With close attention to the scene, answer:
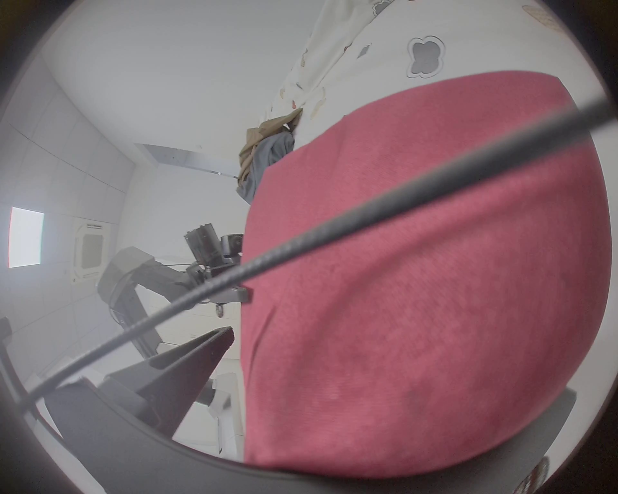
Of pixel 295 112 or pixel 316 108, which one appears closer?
pixel 316 108

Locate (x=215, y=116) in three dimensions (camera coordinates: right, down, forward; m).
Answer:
(-0.826, -1.169, 1.128)

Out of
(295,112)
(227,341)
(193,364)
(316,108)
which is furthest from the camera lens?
(295,112)

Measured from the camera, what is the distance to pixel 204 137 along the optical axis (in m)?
1.47

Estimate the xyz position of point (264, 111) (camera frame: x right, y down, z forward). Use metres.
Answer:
(-0.327, -1.014, 1.004)

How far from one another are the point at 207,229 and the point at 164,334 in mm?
3062

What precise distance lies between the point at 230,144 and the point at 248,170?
1.50 meters

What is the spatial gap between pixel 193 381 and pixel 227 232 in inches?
127.53

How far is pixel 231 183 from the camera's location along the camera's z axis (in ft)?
10.44

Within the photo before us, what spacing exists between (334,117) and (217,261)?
309 mm

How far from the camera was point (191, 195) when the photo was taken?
8.863 feet

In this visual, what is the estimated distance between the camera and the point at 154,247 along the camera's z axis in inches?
85.35

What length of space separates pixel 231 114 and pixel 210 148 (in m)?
0.82

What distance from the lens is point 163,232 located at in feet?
7.52

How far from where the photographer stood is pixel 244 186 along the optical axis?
556 mm

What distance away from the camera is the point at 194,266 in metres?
0.27

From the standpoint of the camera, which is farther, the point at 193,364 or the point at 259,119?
the point at 259,119

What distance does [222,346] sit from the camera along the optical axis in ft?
0.25

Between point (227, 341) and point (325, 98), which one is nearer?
point (227, 341)

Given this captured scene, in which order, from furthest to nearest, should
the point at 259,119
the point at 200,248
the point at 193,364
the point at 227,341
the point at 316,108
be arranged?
the point at 259,119
the point at 316,108
the point at 200,248
the point at 227,341
the point at 193,364

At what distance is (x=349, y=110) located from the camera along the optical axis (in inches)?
7.39

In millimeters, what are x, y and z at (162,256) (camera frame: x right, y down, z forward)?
(-2423, 136, 2233)

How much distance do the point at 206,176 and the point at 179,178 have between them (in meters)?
0.54
